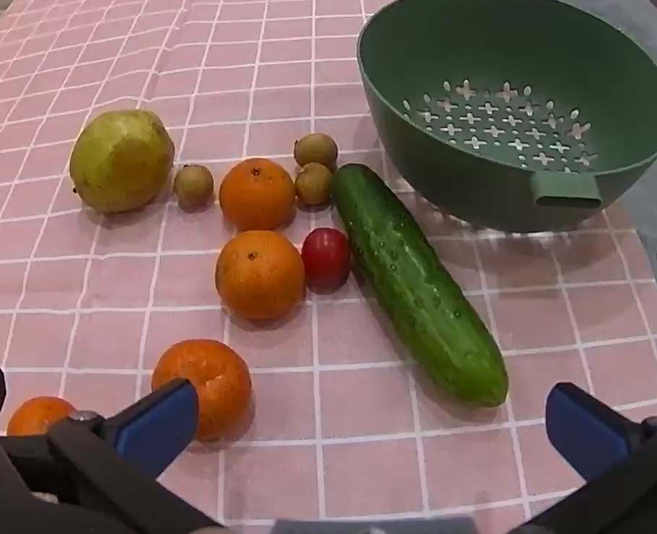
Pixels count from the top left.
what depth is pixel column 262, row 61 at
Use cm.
Maybe 43.4 cm.

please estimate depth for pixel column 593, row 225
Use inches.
Close to 12.5 in.

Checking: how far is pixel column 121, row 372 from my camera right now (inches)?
It's roughly 10.8 in from the lens.

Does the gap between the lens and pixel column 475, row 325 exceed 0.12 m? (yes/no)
yes

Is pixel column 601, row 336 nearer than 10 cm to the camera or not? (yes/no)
no

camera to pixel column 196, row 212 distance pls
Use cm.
Looks like 33.8 cm.

